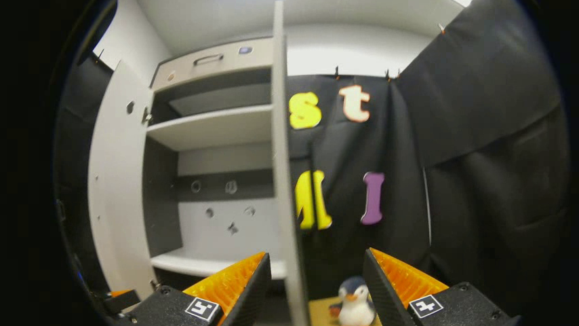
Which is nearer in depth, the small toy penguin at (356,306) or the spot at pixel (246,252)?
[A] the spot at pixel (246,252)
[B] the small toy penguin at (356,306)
B
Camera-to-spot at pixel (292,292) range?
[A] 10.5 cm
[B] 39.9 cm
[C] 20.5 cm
B
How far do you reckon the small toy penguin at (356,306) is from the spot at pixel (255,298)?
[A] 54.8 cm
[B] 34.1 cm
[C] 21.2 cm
A
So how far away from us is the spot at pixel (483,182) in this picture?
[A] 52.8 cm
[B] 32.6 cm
A
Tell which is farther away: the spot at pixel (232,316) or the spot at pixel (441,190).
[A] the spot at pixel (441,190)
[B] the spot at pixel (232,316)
A
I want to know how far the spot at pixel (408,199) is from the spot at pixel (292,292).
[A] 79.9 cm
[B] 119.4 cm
A
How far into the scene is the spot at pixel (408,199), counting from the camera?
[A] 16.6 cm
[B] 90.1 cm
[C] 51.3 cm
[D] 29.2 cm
B
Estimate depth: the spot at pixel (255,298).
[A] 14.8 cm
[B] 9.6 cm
B
